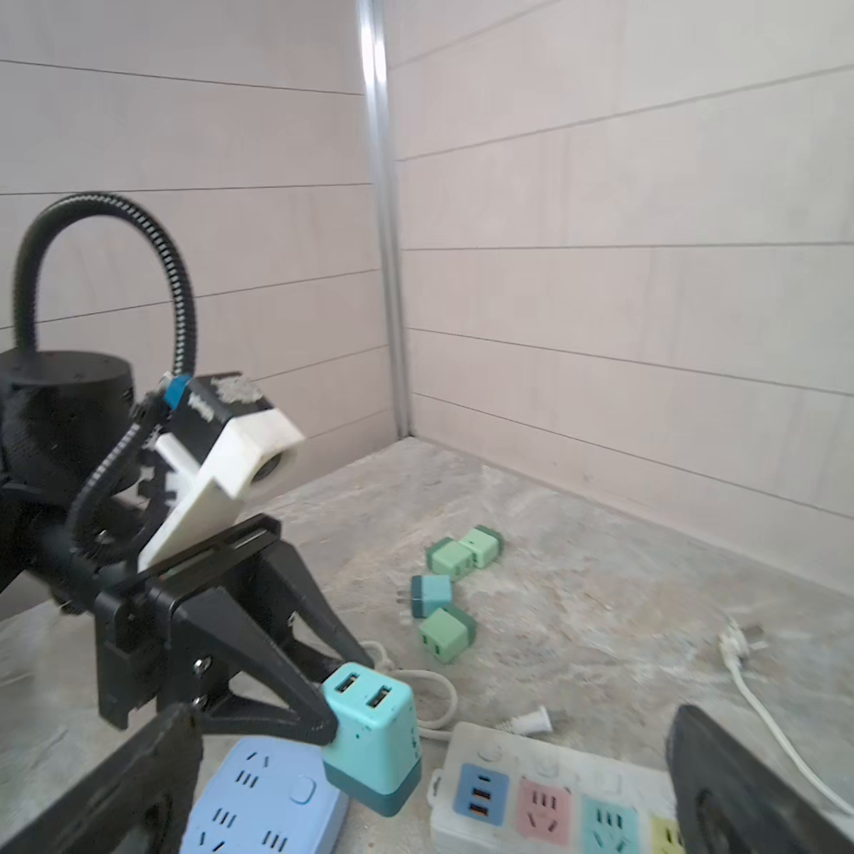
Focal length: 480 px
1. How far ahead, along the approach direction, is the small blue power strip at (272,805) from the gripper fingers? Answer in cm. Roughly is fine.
13 cm.
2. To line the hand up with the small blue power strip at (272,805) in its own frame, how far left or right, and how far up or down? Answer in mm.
108 mm to the left, 266 mm down.
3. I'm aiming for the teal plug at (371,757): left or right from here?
Left.
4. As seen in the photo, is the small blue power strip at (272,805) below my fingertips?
Yes.
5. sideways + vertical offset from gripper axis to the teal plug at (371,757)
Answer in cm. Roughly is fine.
2 cm to the left, 10 cm down.
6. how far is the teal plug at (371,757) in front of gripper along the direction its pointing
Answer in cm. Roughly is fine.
6 cm.
